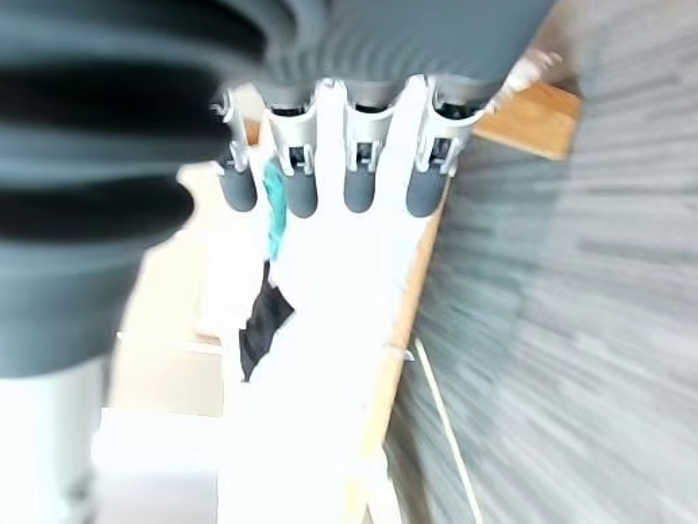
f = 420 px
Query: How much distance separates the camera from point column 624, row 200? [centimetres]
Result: 78.6
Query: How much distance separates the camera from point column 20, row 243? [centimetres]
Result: 6.0
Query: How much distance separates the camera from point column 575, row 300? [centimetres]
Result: 84.2
